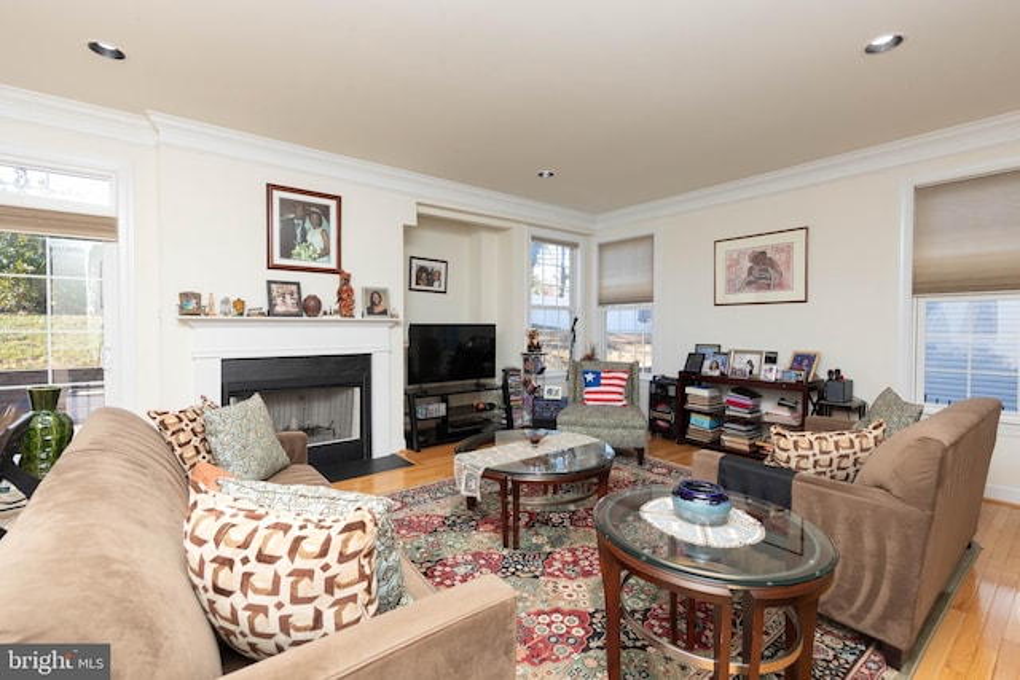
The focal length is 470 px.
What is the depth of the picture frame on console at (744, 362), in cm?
445.3
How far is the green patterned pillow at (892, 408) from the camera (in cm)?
231.6
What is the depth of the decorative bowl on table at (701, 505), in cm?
156.8
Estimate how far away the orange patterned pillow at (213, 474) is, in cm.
126.3
